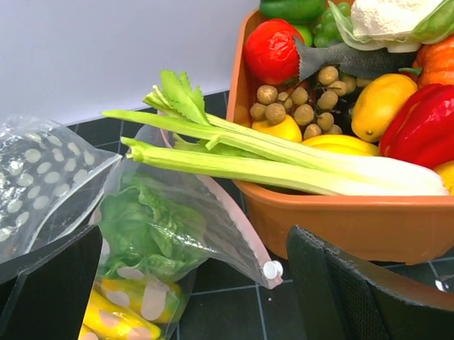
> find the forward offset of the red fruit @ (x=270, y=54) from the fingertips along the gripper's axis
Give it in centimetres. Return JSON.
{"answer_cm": 31.8}
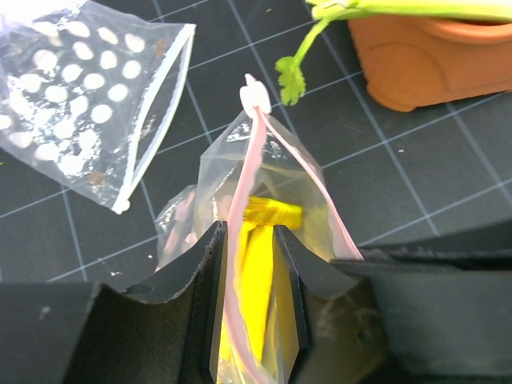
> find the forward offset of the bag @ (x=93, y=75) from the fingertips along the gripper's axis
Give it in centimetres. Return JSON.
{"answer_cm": 34.8}
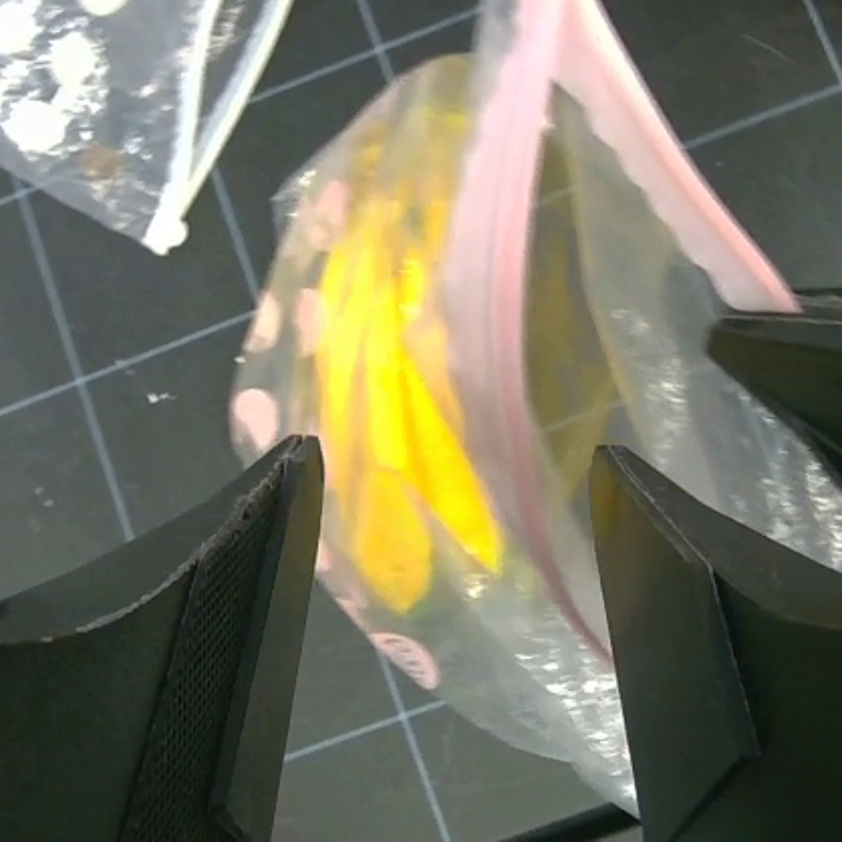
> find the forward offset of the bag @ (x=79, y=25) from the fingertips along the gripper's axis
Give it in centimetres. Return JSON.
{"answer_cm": 32.8}
